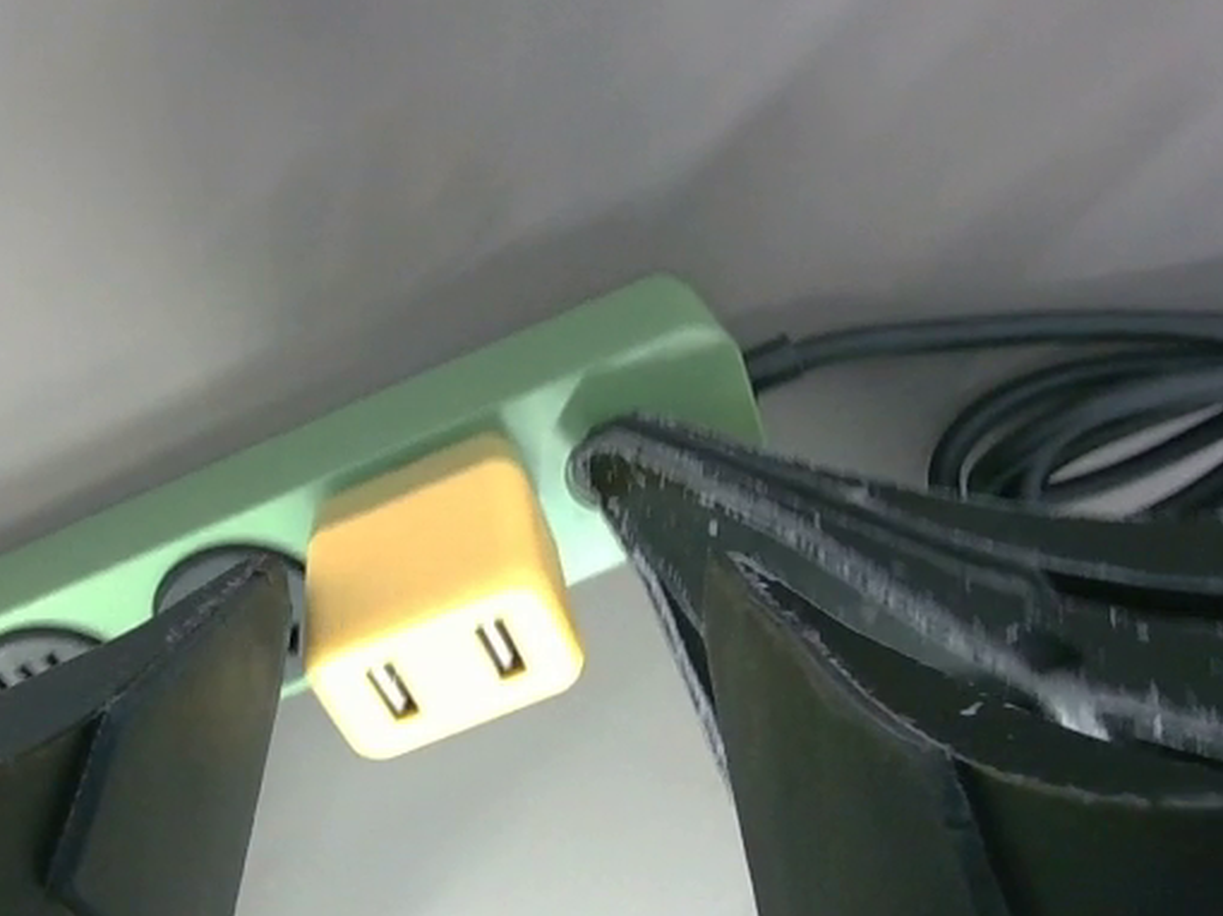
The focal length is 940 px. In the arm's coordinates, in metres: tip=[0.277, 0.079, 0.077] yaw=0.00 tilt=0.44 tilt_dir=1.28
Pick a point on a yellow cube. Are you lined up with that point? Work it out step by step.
Yellow cube: at (440, 603)
Spot straight below the gripper: (493, 577)
Gap right in the picture ≈ -0.009 m
Gap up in the picture ≈ 0.002 m
Picture right, in the arm's axes = (cos(yaw), sin(yaw)) = (cos(0.00), sin(0.00)) = (1.000, 0.000)
Picture up, in the arm's axes = (-sin(yaw), cos(yaw)) = (0.000, 1.000)
Move = gap right × picture right + gap up × picture up = -0.009 × (1.000, 0.000) + 0.002 × (0.000, 1.000) = (-0.009, 0.002) m
Target = tip + move = (0.277, 0.079) + (-0.009, 0.002) = (0.268, 0.081) m
Length of the move = √((-0.009)² + 0.002²) = 0.009 m
Lined up (within 0.02 m)? 0.009 < 0.02, so yes
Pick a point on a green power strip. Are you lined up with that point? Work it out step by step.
Green power strip: at (643, 348)
Spot straight below the gripper: (493, 577)
Gap right in the picture ≈ 0.033 m
Gap up in the picture ≈ 0.023 m
Picture right, in the arm's axes = (cos(yaw), sin(yaw)) = (cos(0.00), sin(0.00)) = (1.000, 0.000)
Picture up, in the arm's axes = (-sin(yaw), cos(yaw)) = (0.000, 1.000)
Move = gap right × picture right + gap up × picture up = 0.033 × (1.000, 0.000) + 0.023 × (0.000, 1.000) = (0.033, 0.023) m
Target = tip + move = (0.277, 0.079) + (0.033, 0.023) = (0.310, 0.102) m
Length of the move = √(0.033² + 0.023²) = 0.040 m
Lined up (within 0.02 m)? 0.040 ≥ 0.02, so no
